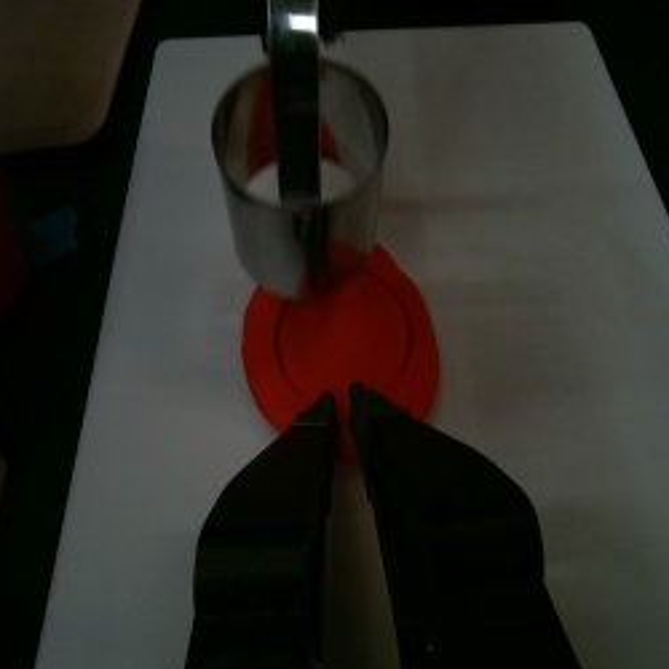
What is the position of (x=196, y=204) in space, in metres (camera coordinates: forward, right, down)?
(0.200, -0.066, -0.047)

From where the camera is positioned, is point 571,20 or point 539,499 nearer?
point 539,499

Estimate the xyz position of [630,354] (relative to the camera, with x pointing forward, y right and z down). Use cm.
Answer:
(16.4, 11.8, 0.6)

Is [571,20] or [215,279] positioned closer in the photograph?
[215,279]

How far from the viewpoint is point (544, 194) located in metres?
0.201

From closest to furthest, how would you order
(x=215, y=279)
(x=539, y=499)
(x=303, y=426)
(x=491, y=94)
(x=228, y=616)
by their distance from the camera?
(x=228, y=616) < (x=303, y=426) < (x=539, y=499) < (x=215, y=279) < (x=491, y=94)

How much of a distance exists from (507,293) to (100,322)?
0.577 feet

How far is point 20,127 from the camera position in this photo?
0.228 meters

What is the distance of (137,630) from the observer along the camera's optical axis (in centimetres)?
12.9

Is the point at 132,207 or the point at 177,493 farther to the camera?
the point at 132,207

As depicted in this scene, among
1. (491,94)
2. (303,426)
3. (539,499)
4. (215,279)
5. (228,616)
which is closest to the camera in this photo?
(228,616)

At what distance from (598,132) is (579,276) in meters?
0.079

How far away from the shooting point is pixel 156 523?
0.142 metres

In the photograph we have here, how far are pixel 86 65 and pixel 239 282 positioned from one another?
0.534ft

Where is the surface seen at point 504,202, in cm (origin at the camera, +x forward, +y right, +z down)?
(19.8, 8.1, -4.7)

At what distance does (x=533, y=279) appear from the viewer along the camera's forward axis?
17.9cm

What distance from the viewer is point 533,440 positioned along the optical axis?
0.150m

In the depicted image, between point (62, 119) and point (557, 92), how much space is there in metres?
0.273

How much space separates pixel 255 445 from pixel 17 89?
0.735 feet

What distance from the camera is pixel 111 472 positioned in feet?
0.491

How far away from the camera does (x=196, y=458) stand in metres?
0.151

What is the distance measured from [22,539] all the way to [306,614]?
5.36 inches

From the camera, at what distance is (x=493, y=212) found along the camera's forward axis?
194mm
